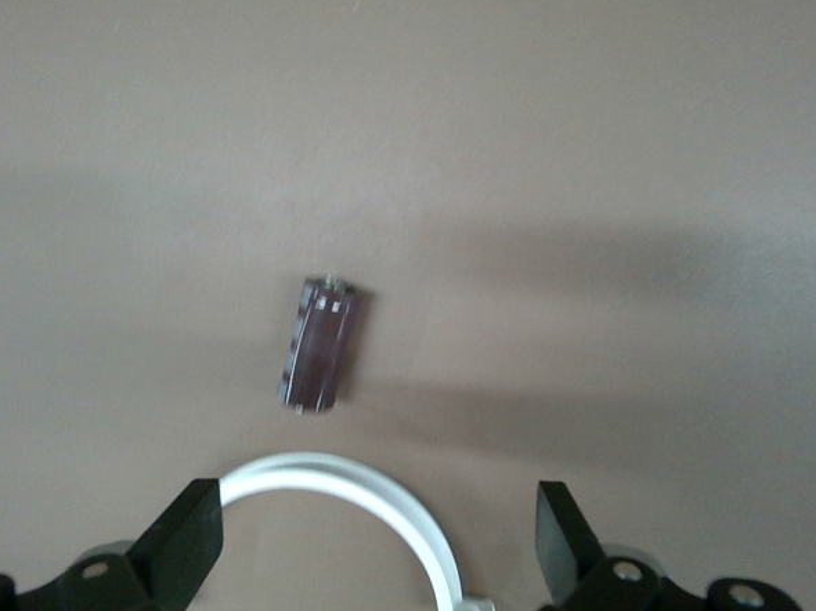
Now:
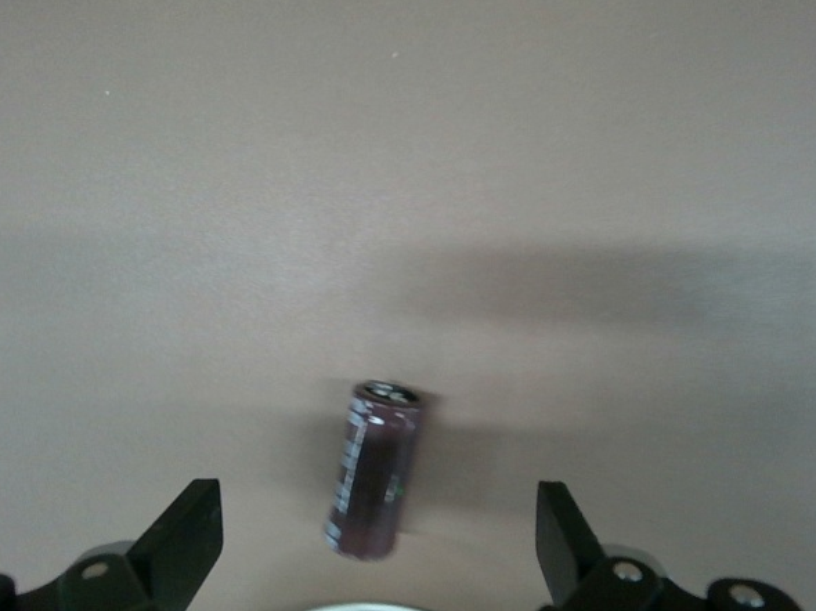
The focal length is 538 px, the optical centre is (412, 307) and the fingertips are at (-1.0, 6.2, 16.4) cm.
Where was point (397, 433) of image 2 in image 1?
[337, 315]
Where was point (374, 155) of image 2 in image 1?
[335, 92]
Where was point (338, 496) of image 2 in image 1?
[287, 362]
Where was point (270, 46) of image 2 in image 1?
out of view
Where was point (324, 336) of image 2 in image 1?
[287, 240]
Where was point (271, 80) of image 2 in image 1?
[254, 21]
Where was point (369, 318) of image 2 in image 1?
[326, 228]
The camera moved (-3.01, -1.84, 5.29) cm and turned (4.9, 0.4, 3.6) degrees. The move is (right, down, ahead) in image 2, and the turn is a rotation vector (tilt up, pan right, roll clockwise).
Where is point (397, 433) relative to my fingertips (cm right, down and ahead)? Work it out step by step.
Same point in image 1: (337, 315)
Lens distortion: small
Corrected for the turn = (337, 315) rotated by (-4.9, -0.4, -3.6) degrees = (335, 366)
Disparity in y = 366 − 433 = -67 px
Pixels from centre = 366 − 307 = 59 px
Depth = (focal length × move down − pixels from centre × move ahead) / disparity = (538 × (-1.84) − 59 × 5.29) / (-67) = (-989.92 − 312.11) / (-67) = -1302.03 / (-67) = 19.4 cm
Right of the camera = (x − centre x) × depth / focal length = (397 − 412) × 19.4 / 538 = -0.5 cm
Down from the camera = (y − centre y) × depth / focal length = (433 − 307) × 19.4 / 538 = 4.5 cm
From the fingertips = (right, down, depth) − fingertips = (-0.5, 4.5, 19.4) − (-1.0, 6.2, 16.4) = (0.5, -1.7, 3.0) cm
Between the fingers? no
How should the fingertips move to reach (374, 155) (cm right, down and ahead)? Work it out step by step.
Same point in image 1: (335, 92)
Lens distortion: small
Corrected for the turn = (335, 92) rotated by (-4.9, -0.4, -3.6) degrees = (322, 149)
Disparity in x = 322 − 374 = -52 px
Pixels from centre = 322 − 412 = -90 px
Depth = (focal length × move right − pixels from centre × move ahead) / disparity = (538 × (-3.01) − (-90) × 5.29) / (-52) = (-1619.38 − (-476.1)) / (-52) = -1143.28 / (-52) = 22.0 cm
Right of the camera = (x − centre x) × depth / focal length = (374 − 412) × 22.0 / 538 = -1.6 cm
Down from the camera = (y − centre y) × depth / focal length = (155 − 307) × 22.0 / 538 = -6.2 cm
From the fingertips = (right, down, depth) − fingertips = (-1.6, -6.2, 22.0) − (-1.0, 6.2, 16.4) = (-0.6, -12.4, 5.6) cm
Between the fingers? no
